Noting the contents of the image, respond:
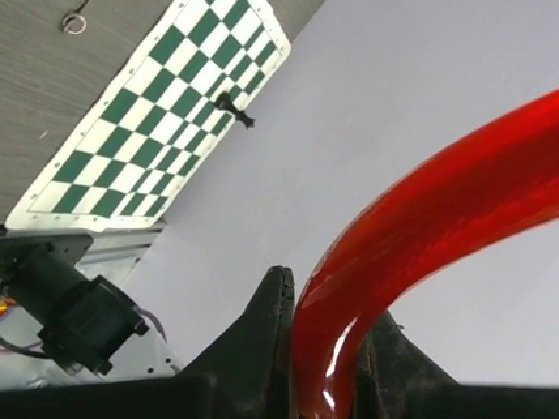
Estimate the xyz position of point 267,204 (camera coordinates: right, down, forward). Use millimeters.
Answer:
(-16, -8, 881)

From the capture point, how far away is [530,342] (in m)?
0.802

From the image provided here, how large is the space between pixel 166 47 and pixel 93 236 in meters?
0.278

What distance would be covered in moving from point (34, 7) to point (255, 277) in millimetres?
561

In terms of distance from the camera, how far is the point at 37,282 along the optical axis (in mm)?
586

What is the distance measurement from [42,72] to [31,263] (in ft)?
0.736

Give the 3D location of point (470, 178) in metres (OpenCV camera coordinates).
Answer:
(0.022, -0.004, 0.062)

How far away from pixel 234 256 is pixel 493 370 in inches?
16.98

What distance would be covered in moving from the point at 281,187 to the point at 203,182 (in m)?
0.124

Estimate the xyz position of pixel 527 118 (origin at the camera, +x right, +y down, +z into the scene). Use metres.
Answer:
(0.027, -0.010, 0.058)

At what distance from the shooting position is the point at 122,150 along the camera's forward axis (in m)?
0.631

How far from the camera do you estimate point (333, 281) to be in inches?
3.17

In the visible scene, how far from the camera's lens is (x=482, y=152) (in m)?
0.061

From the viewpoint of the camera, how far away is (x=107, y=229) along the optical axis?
742mm

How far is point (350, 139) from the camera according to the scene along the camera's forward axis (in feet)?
2.807

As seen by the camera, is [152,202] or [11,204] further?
[152,202]

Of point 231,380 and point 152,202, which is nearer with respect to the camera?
point 231,380

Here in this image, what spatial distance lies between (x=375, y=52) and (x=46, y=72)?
528 millimetres

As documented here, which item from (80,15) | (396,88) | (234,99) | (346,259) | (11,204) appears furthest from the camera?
(396,88)

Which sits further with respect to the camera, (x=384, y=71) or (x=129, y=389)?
(x=384, y=71)

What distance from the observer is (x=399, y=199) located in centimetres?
7.0

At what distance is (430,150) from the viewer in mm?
832

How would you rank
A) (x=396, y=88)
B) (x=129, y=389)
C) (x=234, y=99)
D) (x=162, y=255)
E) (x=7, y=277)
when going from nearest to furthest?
(x=129, y=389) < (x=7, y=277) < (x=234, y=99) < (x=396, y=88) < (x=162, y=255)
